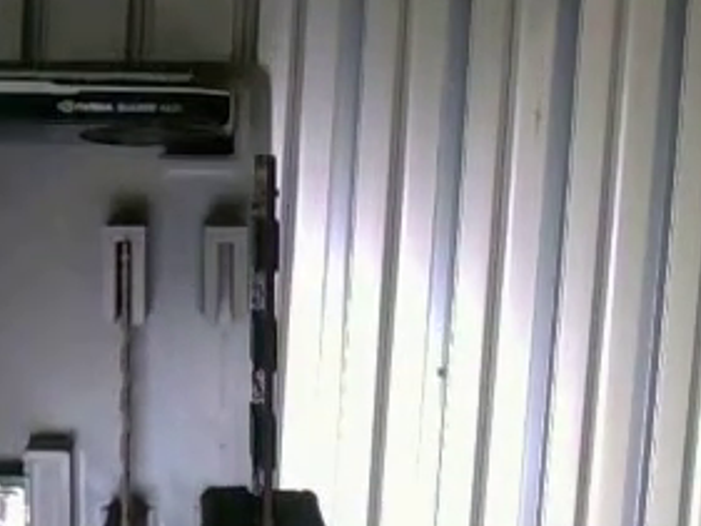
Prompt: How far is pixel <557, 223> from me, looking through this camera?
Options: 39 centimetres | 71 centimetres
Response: 39 centimetres

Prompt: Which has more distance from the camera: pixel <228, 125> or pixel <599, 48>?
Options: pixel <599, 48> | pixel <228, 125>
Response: pixel <599, 48>

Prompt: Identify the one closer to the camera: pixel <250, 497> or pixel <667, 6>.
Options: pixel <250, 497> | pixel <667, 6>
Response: pixel <250, 497>

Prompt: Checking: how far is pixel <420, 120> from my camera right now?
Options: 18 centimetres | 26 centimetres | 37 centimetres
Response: 37 centimetres

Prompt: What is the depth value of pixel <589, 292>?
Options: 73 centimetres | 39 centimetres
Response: 39 centimetres

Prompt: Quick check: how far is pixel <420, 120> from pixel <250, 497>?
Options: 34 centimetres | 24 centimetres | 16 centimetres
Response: 24 centimetres

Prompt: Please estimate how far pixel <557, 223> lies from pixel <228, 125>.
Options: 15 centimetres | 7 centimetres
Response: 15 centimetres

